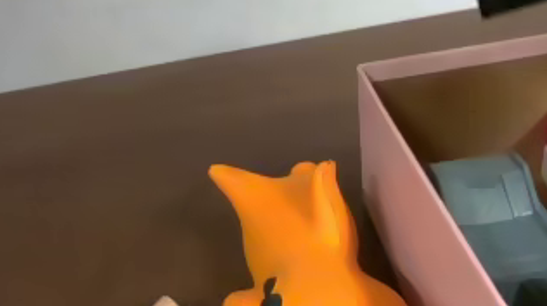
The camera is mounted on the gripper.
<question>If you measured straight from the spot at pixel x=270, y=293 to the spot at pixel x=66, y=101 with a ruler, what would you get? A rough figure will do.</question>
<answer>About 399 millimeters, straight-line.</answer>
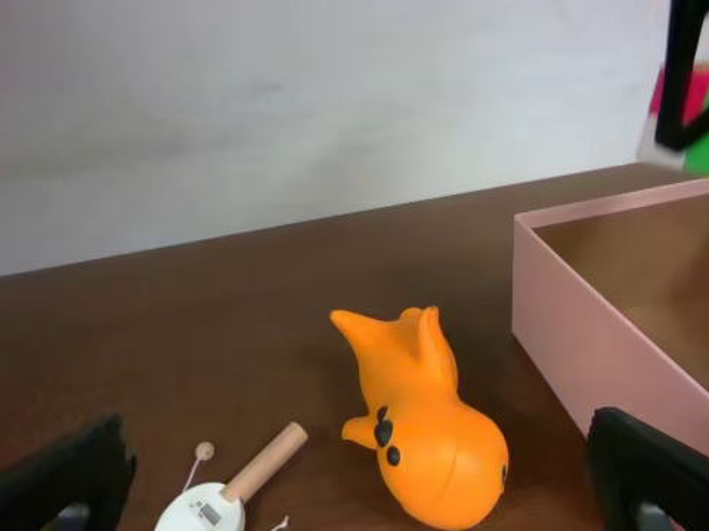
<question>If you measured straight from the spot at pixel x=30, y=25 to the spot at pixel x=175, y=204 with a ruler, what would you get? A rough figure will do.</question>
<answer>About 234 millimeters, straight-line.</answer>
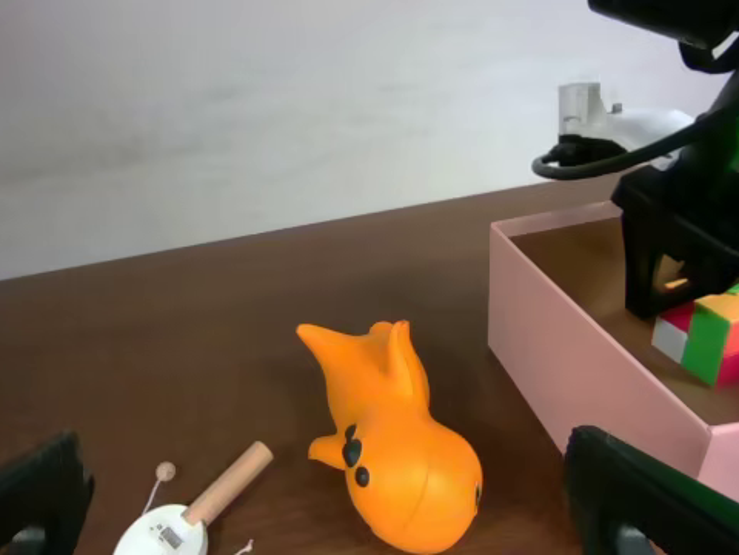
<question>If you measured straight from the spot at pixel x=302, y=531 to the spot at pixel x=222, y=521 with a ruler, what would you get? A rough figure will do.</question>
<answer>About 47 millimeters, straight-line.</answer>
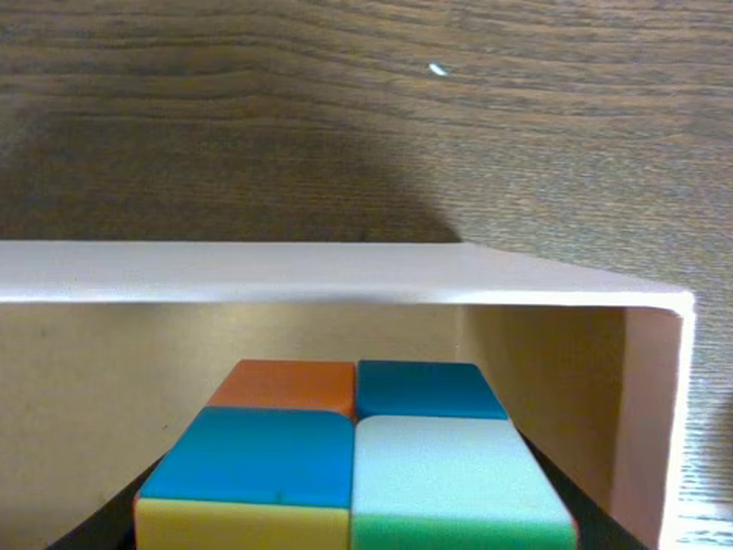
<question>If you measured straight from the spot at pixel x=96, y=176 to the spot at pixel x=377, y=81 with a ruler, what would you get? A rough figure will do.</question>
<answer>About 98 millimeters, straight-line.</answer>
